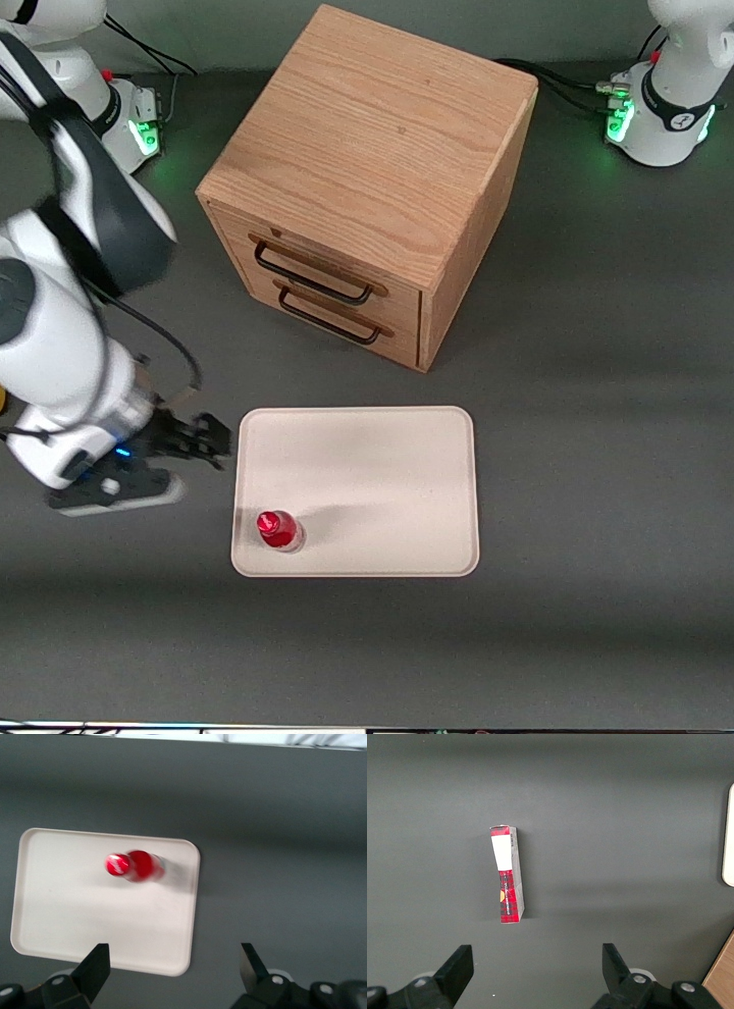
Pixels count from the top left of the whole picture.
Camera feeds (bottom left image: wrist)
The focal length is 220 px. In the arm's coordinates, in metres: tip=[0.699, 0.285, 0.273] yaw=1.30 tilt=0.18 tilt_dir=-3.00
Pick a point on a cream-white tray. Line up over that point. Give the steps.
Cream-white tray: at (86, 912)
Where the gripper would land: (192, 903)
Gap right in the image: about -0.220 m
Gap up in the image: about -0.016 m
Image right, in the arm's axes = (cos(yaw), sin(yaw)) = (cos(1.30), sin(1.30)) = (0.267, 0.964)
Image up, in the arm's axes = (-sin(yaw), cos(yaw)) = (-0.964, 0.267)
Move = gap right * image right + gap up * image up = -0.220 * (0.267, 0.964) + (-0.016) * (-0.964, 0.267) = (-0.043, -0.216) m
Goal = tip + move = (0.699, 0.285) + (-0.043, -0.216) = (0.656, 0.069) m
Length of the move = sqrt((-0.043)^2 + (-0.216)^2) = 0.220 m
Lined up to begin with (within 0.02 m)? 0.220 >= 0.02, so no
